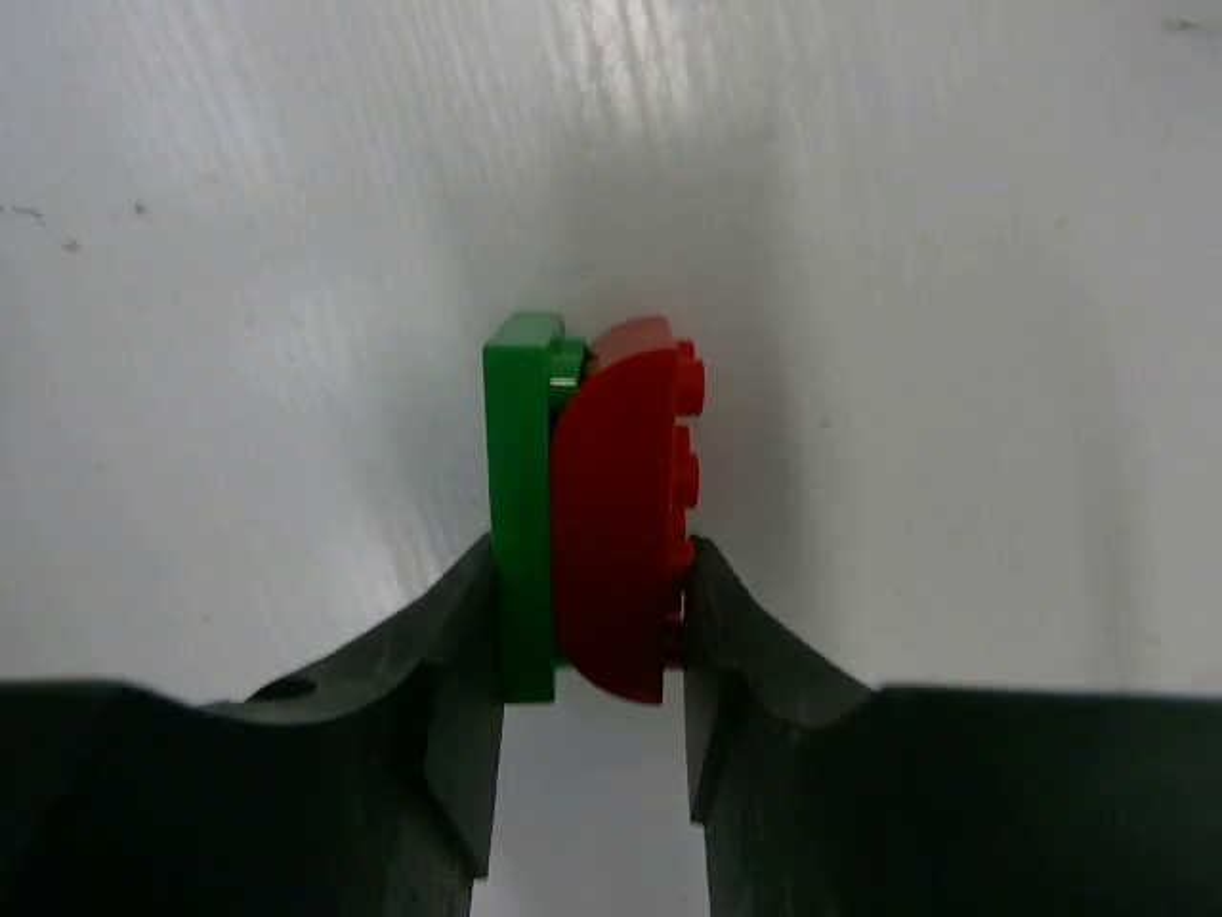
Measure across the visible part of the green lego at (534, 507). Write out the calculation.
Real span ≈ 6.6 cm
Edges: (534, 314), (534, 702)
Apparent span = 702 - 314 = 388 px
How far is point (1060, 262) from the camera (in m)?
0.133
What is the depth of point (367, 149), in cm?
12.7
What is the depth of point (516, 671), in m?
0.125
